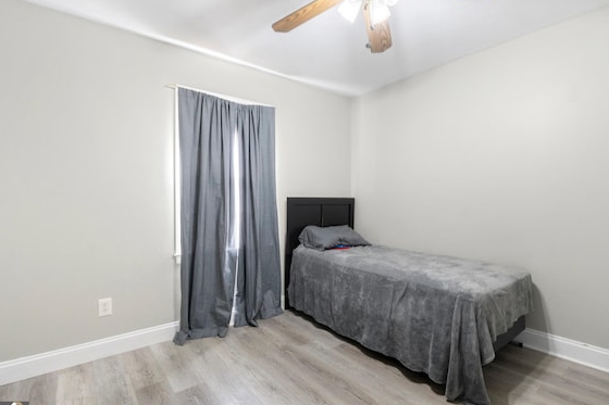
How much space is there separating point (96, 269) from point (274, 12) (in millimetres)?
2236

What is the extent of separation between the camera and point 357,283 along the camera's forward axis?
8.10ft

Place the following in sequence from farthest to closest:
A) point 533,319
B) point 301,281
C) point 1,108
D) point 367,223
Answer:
point 367,223
point 301,281
point 533,319
point 1,108

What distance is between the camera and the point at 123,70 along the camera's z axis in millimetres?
2329

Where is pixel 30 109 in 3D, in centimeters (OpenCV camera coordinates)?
(-179, -62, 201)

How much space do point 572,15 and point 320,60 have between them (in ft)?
6.21

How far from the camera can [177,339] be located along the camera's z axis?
8.17 ft

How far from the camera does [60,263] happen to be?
2.13 metres

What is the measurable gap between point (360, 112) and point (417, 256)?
193 cm

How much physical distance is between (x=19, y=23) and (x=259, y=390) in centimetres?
280

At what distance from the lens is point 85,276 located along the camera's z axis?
222 cm

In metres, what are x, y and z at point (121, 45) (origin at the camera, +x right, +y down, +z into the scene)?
(-1.40, -1.21, 2.31)

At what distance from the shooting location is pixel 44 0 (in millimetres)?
1970

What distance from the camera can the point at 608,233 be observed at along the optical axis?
206 cm

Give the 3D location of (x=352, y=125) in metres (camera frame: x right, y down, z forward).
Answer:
(0.62, -0.99, 3.85)

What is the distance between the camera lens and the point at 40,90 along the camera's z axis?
204cm

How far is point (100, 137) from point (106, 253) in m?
0.86

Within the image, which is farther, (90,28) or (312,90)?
(312,90)

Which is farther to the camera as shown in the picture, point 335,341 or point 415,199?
point 415,199

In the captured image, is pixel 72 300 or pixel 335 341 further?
pixel 335 341

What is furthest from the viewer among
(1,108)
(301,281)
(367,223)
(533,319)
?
(367,223)

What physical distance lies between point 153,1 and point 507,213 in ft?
10.0

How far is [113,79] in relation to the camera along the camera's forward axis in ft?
7.52
